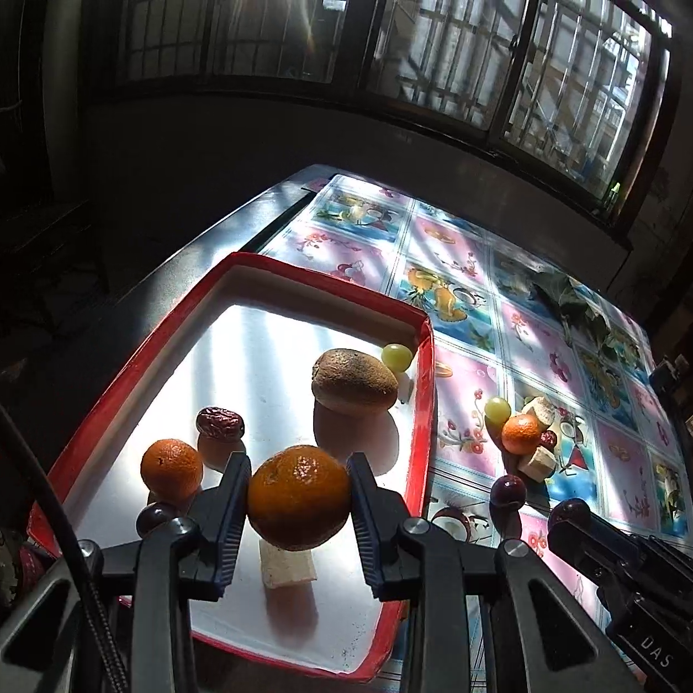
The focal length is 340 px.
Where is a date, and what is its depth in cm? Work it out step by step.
Position in the image: (220, 424)
Edges: (197, 418), (244, 430)
Apparent span = sqrt((244 - 197)**2 + (430 - 418)**2) = 49 px
True span ~ 3.1 cm
Distance = focal length * true span / apparent span = 340 * 3.1 / 49 = 21.5 cm
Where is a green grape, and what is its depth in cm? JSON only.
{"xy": [395, 355], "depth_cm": 27.1}
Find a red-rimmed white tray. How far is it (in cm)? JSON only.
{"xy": [242, 342], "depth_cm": 27.8}
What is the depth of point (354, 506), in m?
0.097
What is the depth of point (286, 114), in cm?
106.0
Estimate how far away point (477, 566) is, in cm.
6.4
